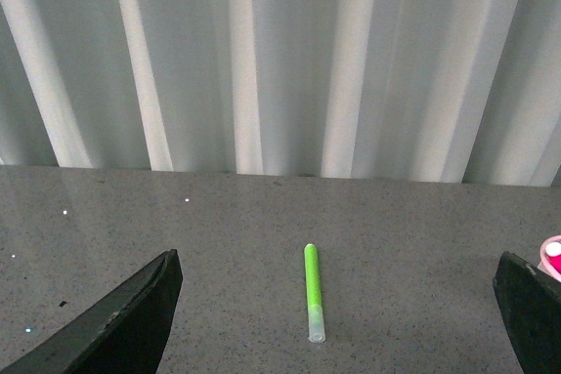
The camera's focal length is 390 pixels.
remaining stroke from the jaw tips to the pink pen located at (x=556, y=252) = 22.2 centimetres
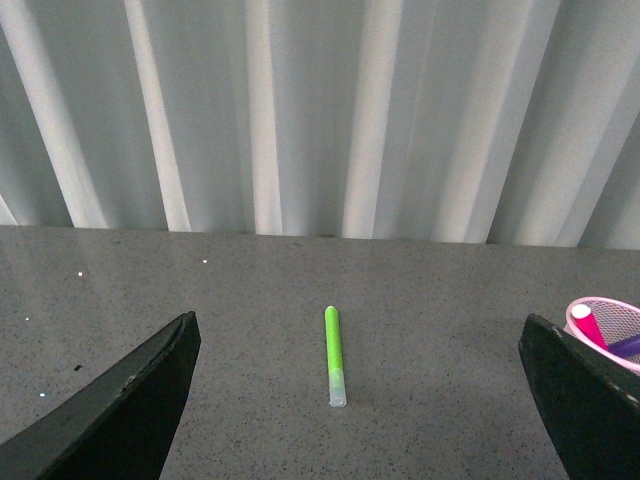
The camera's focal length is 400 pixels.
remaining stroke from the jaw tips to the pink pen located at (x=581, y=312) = 22.5 centimetres
